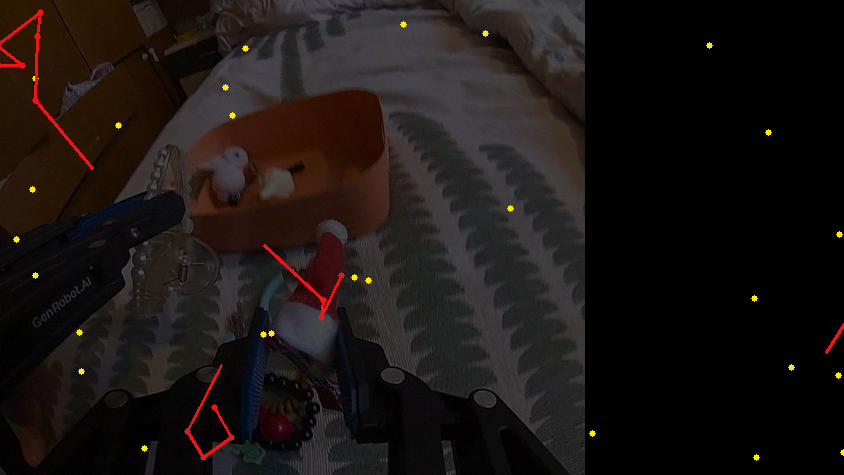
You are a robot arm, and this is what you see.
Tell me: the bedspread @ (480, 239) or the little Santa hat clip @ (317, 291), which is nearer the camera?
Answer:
the little Santa hat clip
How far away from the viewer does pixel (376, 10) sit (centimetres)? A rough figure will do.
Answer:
68 centimetres
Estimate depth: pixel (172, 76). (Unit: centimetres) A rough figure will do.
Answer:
149 centimetres
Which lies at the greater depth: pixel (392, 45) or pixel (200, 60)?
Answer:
pixel (200, 60)
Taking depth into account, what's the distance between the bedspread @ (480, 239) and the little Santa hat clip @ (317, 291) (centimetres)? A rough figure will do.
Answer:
16 centimetres
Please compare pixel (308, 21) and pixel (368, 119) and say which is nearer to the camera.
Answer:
pixel (368, 119)
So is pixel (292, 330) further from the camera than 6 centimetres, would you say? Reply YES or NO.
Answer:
YES
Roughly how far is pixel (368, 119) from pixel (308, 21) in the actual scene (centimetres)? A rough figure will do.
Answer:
69 centimetres
